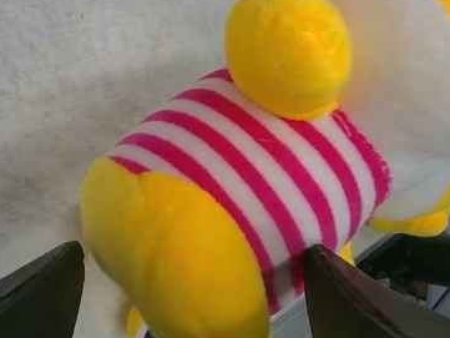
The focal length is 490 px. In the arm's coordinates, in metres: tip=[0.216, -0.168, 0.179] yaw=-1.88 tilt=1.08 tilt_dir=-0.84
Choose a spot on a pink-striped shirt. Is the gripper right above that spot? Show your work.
Pink-striped shirt: pixel (298, 183)
Spot straight below the gripper: (195, 252)
Error right in the picture ≈ 0.003 m
Error up in the picture ≈ 0.021 m
Picture right, in the arm's axes = (cos(yaw), sin(yaw)) = (cos(-1.88), sin(-1.88)) = (-0.304, -0.953)
Picture up, in the arm's axes = (-sin(yaw), cos(yaw)) = (0.953, -0.304)
Move = error right × picture right + error up × picture up = 0.003 × (-0.304, -0.953) + 0.021 × (0.953, -0.304) = (0.019, -0.009) m
Target = tip + move = (0.216, -0.168) + (0.019, -0.009) = (0.235, -0.177) m
Length of the move = √(0.019² + (-0.009)²) = 0.021 m
Lined up (within 0.02 m)? 0.021 ≥ 0.02, so no
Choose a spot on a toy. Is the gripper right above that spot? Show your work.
Toy: pixel (404, 50)
Spot straight below the gripper: (195, 252)
Error right in the picture ≈ 0.023 m
Error up in the picture ≈ 0.055 m
Picture right, in the arm's axes = (cos(yaw), sin(yaw)) = (cos(-1.88), sin(-1.88)) = (-0.304, -0.953)
Picture up, in the arm's axes = (-sin(yaw), cos(yaw)) = (0.953, -0.304)
Move = error right × picture right + error up × picture up = 0.023 × (-0.304, -0.953) + 0.055 × (0.953, -0.304) = (0.045, -0.039) m
Target = tip + move = (0.216, -0.168) + (0.045, -0.039) = (0.261, -0.207) m
Length of the move = √(0.045² + (-0.039)²) = 0.060 m
Lined up (within 0.02 m)? 0.060 ≥ 0.02, so no
